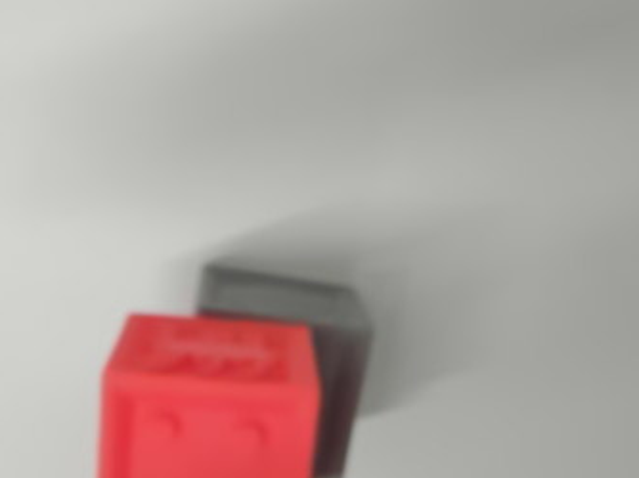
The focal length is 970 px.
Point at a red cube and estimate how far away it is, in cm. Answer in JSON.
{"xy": [209, 421], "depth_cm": 23.9}
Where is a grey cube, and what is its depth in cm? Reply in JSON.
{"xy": [230, 293], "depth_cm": 30.9}
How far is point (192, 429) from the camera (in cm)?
24.0
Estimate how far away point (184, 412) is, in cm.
23.9
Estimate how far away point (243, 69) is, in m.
0.313
